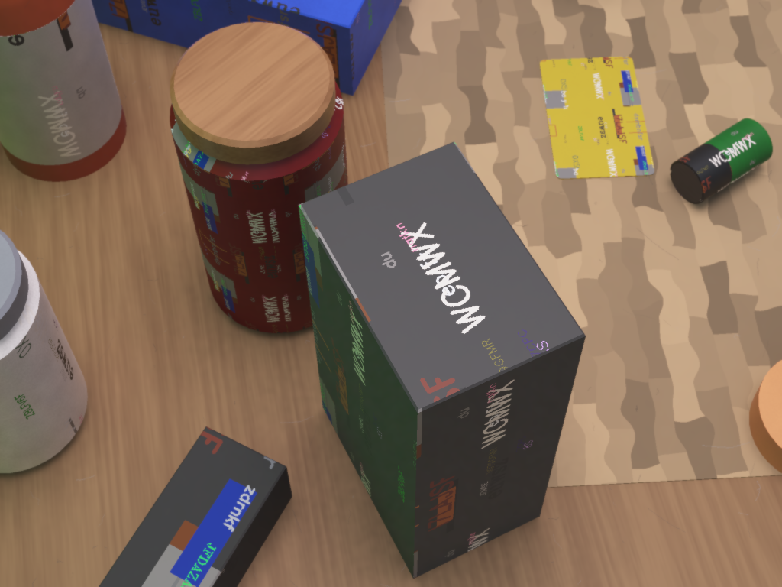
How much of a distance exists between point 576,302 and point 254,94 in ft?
0.700

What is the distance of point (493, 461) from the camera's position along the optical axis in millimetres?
485

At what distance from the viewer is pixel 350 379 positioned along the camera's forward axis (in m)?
0.502

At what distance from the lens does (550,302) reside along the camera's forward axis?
1.429 ft

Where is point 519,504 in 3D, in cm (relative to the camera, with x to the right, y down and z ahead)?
(5.6, 9.2, 54.3)

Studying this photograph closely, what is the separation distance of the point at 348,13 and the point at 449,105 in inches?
3.17

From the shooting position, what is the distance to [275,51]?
522 millimetres

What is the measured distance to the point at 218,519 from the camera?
53.6 cm

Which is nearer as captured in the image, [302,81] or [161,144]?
[302,81]

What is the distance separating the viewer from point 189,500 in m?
0.541

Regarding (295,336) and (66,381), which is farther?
(295,336)

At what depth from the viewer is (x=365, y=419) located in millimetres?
509

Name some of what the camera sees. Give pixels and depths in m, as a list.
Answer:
- card [596,118]: 0.695 m
- jar [256,163]: 0.506 m

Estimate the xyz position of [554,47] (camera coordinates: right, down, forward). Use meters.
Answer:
(0.096, -0.144, 0.725)

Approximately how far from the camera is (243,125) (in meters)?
0.501

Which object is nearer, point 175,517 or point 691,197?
point 175,517

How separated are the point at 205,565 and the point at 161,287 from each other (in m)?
0.170

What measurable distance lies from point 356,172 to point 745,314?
0.219 metres
